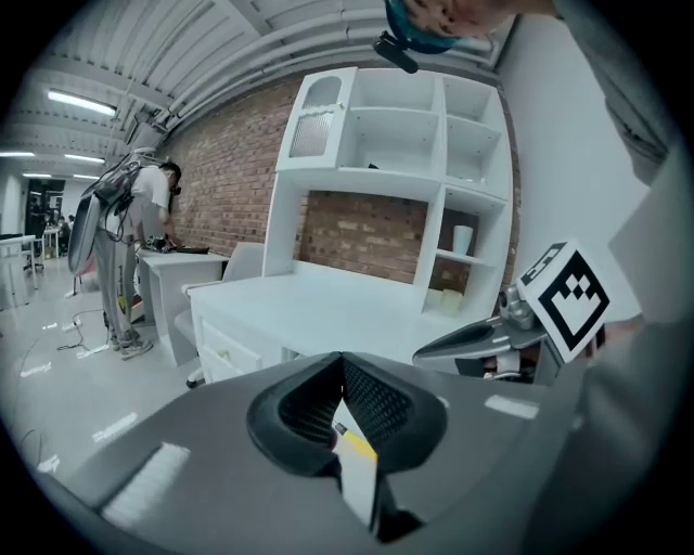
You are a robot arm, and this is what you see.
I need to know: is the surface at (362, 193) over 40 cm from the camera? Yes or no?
yes

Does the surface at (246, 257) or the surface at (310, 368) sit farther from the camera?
the surface at (246, 257)

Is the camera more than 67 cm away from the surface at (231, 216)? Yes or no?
yes

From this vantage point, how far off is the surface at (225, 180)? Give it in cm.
118.8 cm

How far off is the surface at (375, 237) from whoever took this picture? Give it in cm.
91.2 cm

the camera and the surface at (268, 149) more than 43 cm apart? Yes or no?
yes

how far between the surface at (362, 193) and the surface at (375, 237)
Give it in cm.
27.9 cm

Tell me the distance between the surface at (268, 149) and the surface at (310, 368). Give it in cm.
154.0 cm

